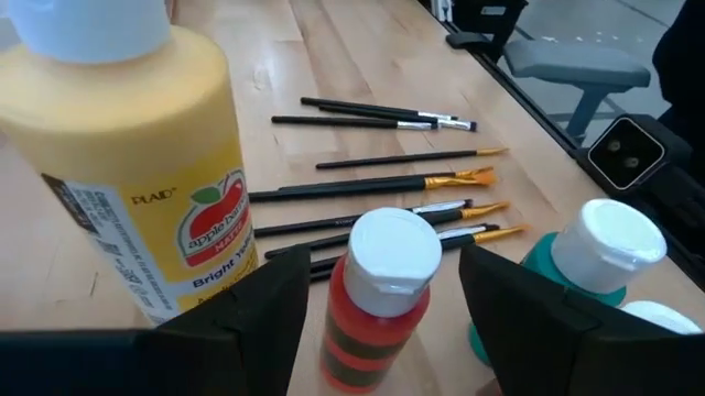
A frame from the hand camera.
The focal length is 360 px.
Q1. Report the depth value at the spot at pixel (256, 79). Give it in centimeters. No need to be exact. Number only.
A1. 33

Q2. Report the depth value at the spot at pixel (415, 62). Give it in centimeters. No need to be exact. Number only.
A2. 39

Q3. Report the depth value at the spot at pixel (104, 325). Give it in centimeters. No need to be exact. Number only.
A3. 17

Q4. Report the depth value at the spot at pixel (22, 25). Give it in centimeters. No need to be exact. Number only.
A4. 7

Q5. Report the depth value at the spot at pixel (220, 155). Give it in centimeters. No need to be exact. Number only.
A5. 9

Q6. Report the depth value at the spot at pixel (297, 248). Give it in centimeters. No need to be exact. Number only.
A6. 10

